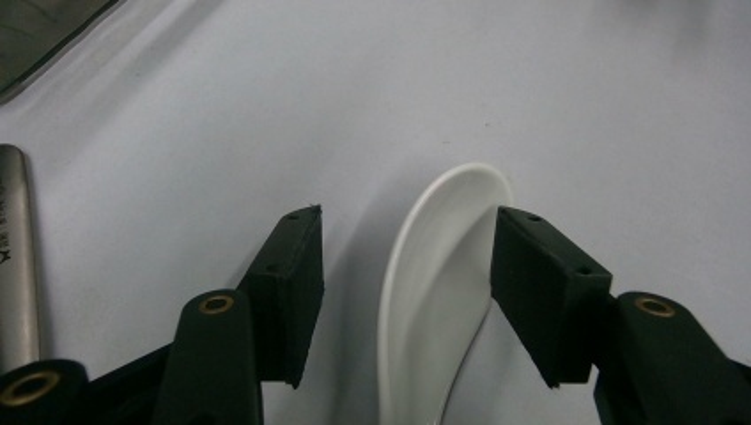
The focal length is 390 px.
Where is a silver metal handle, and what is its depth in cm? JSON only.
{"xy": [13, 248], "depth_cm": 10.1}
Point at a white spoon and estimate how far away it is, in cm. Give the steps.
Position in the image: (438, 293)
Opposite edges: (382, 283), (488, 306)
Size in pixels = √((488 - 382)² + (306 - 283)²) = 108 px
True size ≈ 2.8 cm
Depth = focal length × true size / size in pixels = 390 × 2.8 / 108 = 10.1 cm
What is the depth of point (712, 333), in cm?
11.7
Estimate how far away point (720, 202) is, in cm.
13.6
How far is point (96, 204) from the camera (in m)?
0.111
